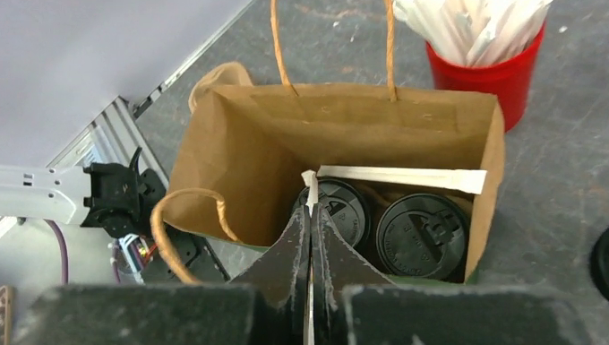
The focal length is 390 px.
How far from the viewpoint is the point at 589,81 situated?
45.1cm

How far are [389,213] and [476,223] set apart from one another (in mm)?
158

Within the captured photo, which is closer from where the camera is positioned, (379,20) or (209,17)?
(379,20)

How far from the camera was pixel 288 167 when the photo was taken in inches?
16.56

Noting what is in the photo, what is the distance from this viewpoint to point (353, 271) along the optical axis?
8.6cm

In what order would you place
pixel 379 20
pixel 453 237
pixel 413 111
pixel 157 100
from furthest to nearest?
pixel 157 100 > pixel 379 20 > pixel 453 237 > pixel 413 111

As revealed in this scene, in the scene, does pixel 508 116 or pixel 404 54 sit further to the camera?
pixel 404 54

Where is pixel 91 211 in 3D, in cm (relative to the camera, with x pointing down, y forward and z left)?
(5.0, 50.0, 27.1)

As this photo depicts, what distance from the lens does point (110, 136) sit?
2.497 ft

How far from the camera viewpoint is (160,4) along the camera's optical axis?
2.372 feet

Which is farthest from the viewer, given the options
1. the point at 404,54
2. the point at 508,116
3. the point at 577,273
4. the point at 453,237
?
the point at 404,54

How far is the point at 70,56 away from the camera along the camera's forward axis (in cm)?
69.6

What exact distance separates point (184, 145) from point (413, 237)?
0.216m

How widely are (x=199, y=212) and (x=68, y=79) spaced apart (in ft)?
1.895

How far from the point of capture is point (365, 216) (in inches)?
15.13

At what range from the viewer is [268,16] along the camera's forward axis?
0.706m

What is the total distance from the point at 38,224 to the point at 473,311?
2.940 ft

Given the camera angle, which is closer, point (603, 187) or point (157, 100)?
point (603, 187)

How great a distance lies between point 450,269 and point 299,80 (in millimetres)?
400

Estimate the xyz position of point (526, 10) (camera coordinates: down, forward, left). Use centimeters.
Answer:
(-13.2, 30.8, -18.1)

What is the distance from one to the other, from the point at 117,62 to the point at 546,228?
29.96 inches

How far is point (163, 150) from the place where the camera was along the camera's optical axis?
0.695 metres

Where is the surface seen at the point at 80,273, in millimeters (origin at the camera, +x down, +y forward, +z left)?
(173, 668, 382)
